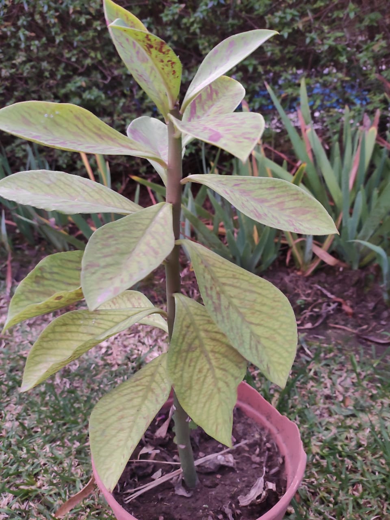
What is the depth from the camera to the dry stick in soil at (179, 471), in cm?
71.2
